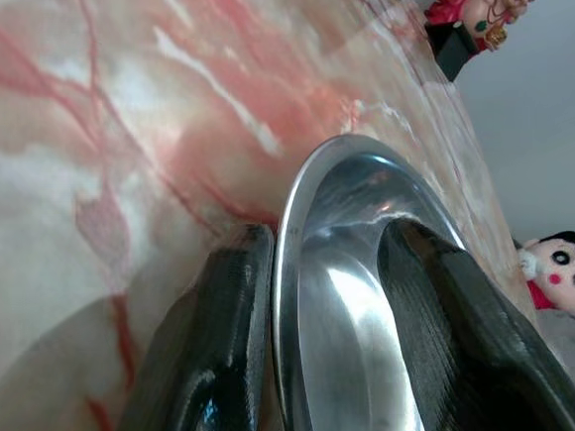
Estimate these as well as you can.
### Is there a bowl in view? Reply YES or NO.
YES

